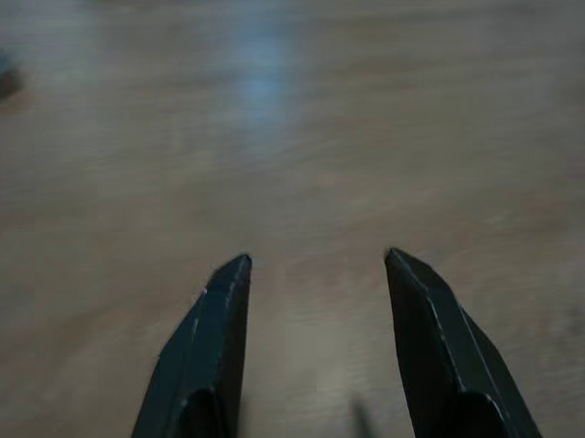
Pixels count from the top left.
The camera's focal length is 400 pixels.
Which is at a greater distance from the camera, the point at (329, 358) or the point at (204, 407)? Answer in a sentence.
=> Between the point at (329, 358) and the point at (204, 407), the greater distance from the camera belongs to the point at (329, 358).
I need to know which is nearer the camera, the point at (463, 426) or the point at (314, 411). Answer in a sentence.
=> Comparing the point at (463, 426) with the point at (314, 411), the nearer to the camera is the point at (463, 426).
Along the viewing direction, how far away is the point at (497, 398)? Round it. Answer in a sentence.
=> Looking through the camera, the point at (497, 398) is about 6 cm away.
